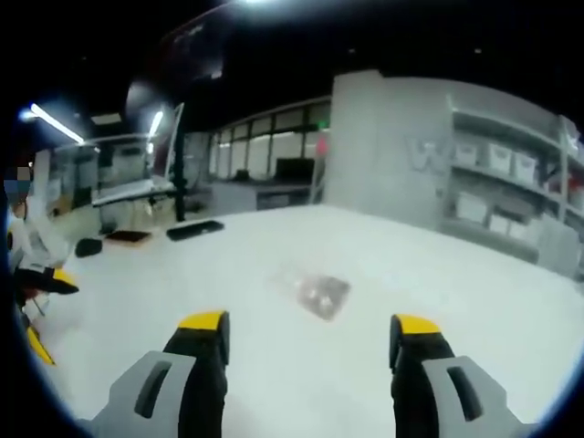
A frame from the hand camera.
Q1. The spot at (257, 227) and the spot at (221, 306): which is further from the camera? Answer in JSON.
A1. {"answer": "spot at (257, 227)"}

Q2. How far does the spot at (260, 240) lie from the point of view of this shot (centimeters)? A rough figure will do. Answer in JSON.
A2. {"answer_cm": 48}

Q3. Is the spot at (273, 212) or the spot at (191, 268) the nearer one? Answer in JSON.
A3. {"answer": "spot at (191, 268)"}

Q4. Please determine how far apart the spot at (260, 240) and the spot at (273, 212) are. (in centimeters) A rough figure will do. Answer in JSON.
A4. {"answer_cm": 36}

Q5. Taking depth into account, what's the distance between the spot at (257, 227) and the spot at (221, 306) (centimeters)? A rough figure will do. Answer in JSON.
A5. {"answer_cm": 37}

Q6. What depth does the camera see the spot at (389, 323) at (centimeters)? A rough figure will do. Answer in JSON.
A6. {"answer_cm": 22}

